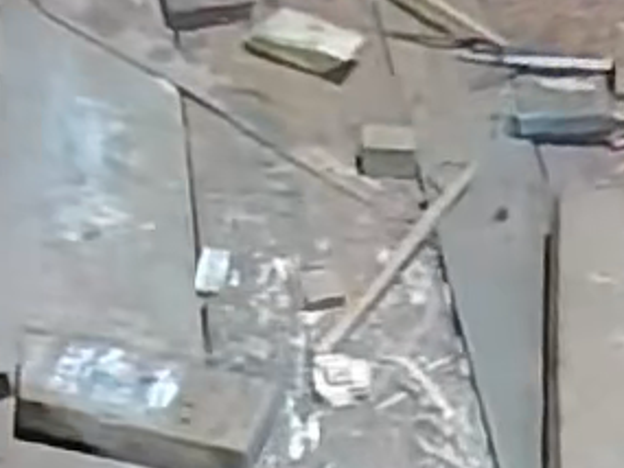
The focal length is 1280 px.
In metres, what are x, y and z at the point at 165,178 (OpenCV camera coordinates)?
(-0.112, -0.043, 1.006)

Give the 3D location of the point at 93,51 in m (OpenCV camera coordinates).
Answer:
(-0.185, -0.155, 1.124)

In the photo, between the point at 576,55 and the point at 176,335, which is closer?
the point at 176,335

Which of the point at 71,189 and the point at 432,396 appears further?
the point at 71,189

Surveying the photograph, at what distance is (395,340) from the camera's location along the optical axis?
903mm

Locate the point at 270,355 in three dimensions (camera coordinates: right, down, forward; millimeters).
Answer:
(-28, 84, 887)

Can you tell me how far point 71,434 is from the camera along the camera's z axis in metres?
0.829

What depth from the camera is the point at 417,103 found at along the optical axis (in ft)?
3.436

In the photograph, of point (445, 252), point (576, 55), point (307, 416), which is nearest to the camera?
point (307, 416)

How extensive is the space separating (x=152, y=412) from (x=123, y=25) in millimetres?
457

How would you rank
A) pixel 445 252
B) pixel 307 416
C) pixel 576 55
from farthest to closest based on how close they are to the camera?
1. pixel 576 55
2. pixel 445 252
3. pixel 307 416

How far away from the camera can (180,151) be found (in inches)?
40.13

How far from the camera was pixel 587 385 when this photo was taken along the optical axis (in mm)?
811

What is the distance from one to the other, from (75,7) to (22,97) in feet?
0.340

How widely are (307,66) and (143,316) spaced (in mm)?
293

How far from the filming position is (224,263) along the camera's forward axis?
938 mm

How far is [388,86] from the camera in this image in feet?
3.472

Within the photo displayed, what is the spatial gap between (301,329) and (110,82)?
0.309 meters

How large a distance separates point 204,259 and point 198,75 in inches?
8.65

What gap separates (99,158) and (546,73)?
38.2cm

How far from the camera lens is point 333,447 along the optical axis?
0.842 meters

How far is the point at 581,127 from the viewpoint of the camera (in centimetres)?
104.7

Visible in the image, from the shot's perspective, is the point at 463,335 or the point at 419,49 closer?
the point at 463,335
